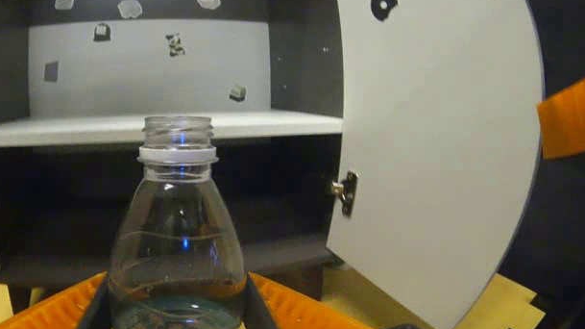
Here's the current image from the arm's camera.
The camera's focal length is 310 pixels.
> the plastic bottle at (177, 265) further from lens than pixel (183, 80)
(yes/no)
No.
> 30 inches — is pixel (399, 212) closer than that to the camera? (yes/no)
Yes.
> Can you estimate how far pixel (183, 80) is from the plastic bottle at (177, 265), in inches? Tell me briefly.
roughly 21.2 inches
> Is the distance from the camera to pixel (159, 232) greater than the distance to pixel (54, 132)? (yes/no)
No.
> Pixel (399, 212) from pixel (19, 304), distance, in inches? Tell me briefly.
Close to 20.0 inches.
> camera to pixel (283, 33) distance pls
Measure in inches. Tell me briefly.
21.8 inches.
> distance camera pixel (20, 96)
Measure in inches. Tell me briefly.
14.2 inches or so.
